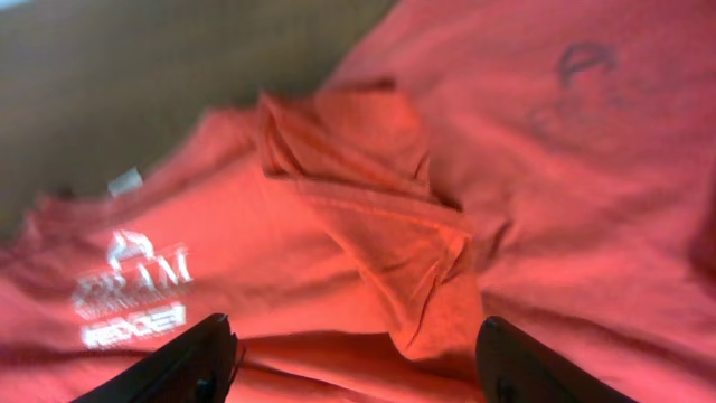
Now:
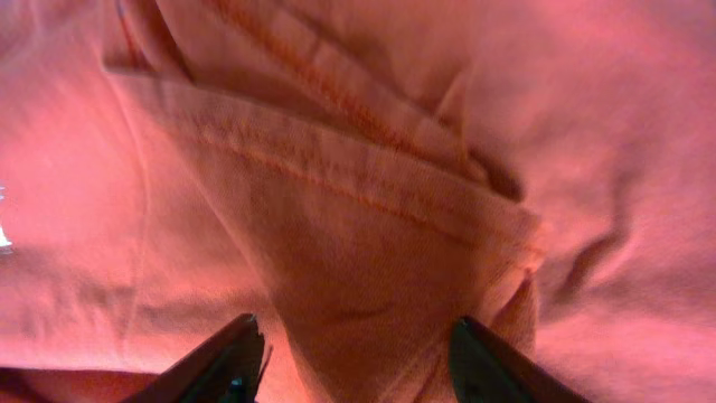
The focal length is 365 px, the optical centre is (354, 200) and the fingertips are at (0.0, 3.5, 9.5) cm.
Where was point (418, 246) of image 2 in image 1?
[417, 234]
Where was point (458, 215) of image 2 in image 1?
[431, 218]
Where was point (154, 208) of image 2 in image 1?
[284, 244]
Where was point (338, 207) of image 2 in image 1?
[381, 223]
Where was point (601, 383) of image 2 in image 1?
[520, 297]
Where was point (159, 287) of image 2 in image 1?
[291, 280]
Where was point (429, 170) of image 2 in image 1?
[417, 202]
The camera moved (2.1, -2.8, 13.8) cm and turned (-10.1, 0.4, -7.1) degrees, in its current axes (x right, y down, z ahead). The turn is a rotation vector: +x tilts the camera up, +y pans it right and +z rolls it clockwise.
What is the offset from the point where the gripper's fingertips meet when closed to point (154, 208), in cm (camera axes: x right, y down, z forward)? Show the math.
Same point in image 1: (284, 244)
Lens distortion: small
Corrected for the turn = (284, 244) rotated by (10.1, -0.4, 7.1) degrees = (281, 170)
Disparity in x = 281 - 154 = 127 px
Pixels from centre = 281 - 354 = -73 px
Depth = (focal length × move right - pixels from centre × move ahead) / disparity = (365 × 2.1 - (-73) × 13.8) / 127 = (766.5 - (-1007.4)) / 127 = 1773.9 / 127 = 14.0 cm
Right of the camera = (x - centre x) × depth / focal length = (154 - 354) × 14.0 / 365 = -7.7 cm
Down from the camera = (y - centre y) × depth / focal length = (208 - 200) × 14.0 / 365 = 0.3 cm
From the fingertips = (right, down, depth) - fingertips = (-7.7, 0.3, 14.0) - (0.0, 3.5, 9.5) = (-7.7, -3.2, 4.5) cm
Between the fingers? no
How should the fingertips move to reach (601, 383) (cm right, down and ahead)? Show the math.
Same point in image 1: (520, 297)
Lens distortion: small
Corrected for the turn = (520, 297) rotated by (10.1, -0.4, 7.1) degrees = (502, 249)
Disparity in y = 249 - 383 = -134 px
Pixels from centre = 249 - 200 = 49 px
Depth = (focal length × move down - pixels from centre × move ahead) / disparity = (365 × (-2.8) - 49 × 13.8) / (-134) = (-1022 - 676.2) / (-134) = -1698.2 / (-134) = 12.7 cm
Right of the camera ≈ 8.7 cm
Down from the camera ≈ 6.5 cm
From the fingertips = (right, down, depth) - fingertips = (8.7, 6.5, 12.7) - (0.0, 3.5, 9.5) = (8.7, 3.0, 3.2) cm
Between the fingers? no
